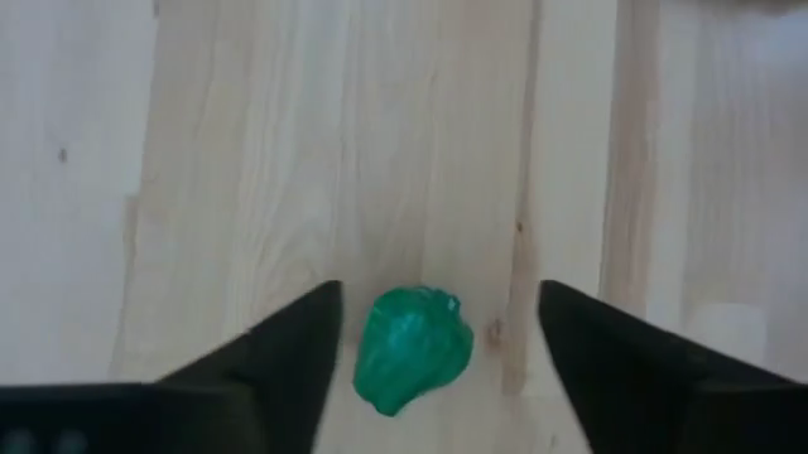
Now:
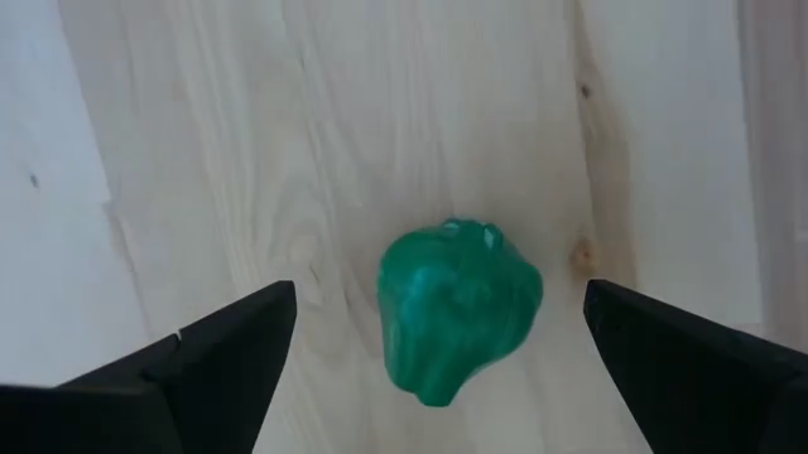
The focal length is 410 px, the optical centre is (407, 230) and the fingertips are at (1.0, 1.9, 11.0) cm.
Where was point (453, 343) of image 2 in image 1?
[419, 369]
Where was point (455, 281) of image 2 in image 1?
[430, 327]
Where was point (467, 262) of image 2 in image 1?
[438, 316]
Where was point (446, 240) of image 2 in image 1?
[425, 299]
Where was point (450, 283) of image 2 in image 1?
[427, 327]
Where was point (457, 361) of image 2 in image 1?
[416, 383]
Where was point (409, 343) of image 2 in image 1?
[386, 365]
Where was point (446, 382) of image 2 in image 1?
[401, 397]
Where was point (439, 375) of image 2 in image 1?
[400, 391]
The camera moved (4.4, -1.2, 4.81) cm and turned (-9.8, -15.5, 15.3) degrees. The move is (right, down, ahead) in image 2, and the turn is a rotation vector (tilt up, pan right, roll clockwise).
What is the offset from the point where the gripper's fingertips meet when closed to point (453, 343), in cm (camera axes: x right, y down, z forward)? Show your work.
In image 1: (419, 369)
Lens distortion: small
Corrected for the turn = (419, 369) rotated by (9.8, 15.5, -15.3) degrees = (558, 277)
Disparity in x = 558 − 453 = 105 px
Pixels from centre = 558 − 407 = 151 px
Depth = (focal length × move right − pixels from centre × move ahead) ÷ disparity = (410 × 4.4 − 151 × 4.81) ÷ 105 = (1804 − 726.31) ÷ 105 = 1077.69 ÷ 105 = 10.3 cm
Right of the camera = (x − centre x) × depth ÷ focal length = (453 − 407) × 10.3 ÷ 410 = 1.2 cm
Down from the camera = (y − centre y) × depth ÷ focal length = (343 − 230) × 10.3 ÷ 410 = 2.8 cm
From the fingertips = (right, down, depth) − fingertips = (1.2, 2.8, 10.3) − (1.0, 1.9, 11.0) = (0.2, 0.9, -0.7) cm
Between the fingers? yes
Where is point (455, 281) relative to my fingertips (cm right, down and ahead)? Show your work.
In image 1: (430, 327)
Lens distortion: small
Corrected for the turn = (430, 327) rotated by (9.8, 15.5, -15.3) degrees = (560, 234)
Disparity in x = 560 − 455 = 105 px
Pixels from centre = 560 − 407 = 153 px
Depth = (focal length × move right − pixels from centre × move ahead) ÷ disparity = (410 × 4.4 − 153 × 4.81) ÷ 105 = (1804 − 735.93) ÷ 105 = 1068.07 ÷ 105 = 10.2 cm
Right of the camera = (x − centre x) × depth ÷ focal length = (455 − 407) × 10.2 ÷ 410 = 1.2 cm
Down from the camera = (y − centre y) × depth ÷ focal length = (281 − 230) × 10.2 ÷ 410 = 1.3 cm
From the fingertips = (right, down, depth) − fingertips = (1.2, 1.3, 10.2) − (1.0, 1.9, 11.0) = (0.2, -0.6, -0.8) cm
Between the fingers? yes
